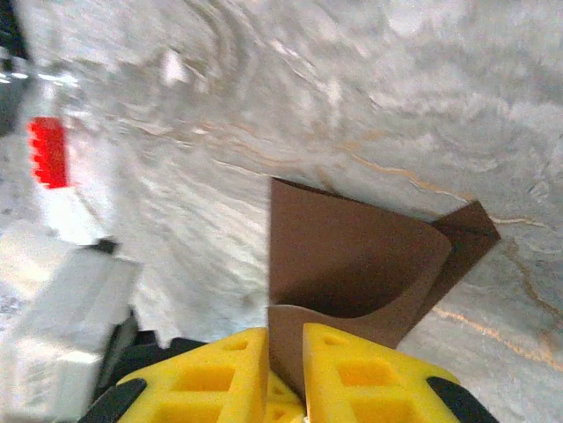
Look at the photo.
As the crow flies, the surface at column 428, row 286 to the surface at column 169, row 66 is 166 mm.
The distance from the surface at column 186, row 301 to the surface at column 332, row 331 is 165 mm.
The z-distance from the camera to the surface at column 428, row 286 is 109 mm.
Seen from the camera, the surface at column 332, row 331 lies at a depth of 85 mm.
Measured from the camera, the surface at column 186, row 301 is 228 mm away.
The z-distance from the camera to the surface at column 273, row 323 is 166 mm.
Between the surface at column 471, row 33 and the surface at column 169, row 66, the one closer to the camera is the surface at column 471, row 33.
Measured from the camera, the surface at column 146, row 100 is 209 mm away.
